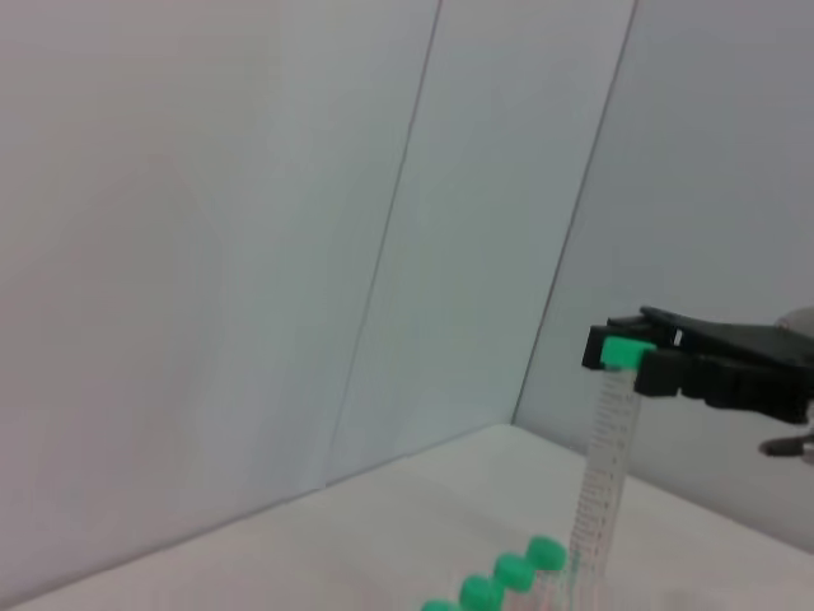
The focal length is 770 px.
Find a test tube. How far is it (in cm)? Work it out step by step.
Location: (515, 573)
Opposite edges: (499, 583), (535, 581)
Size in the image = sqrt((535 - 499)^2 + (583 - 581)^2) = 36 px
Physical size ≈ 1.8 cm
Distance = focal length * physical size / size in the image = 770 * 1.8 / 36 = 38.5 cm
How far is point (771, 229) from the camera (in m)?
0.840
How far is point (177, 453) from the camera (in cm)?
51.4
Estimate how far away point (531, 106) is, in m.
0.766
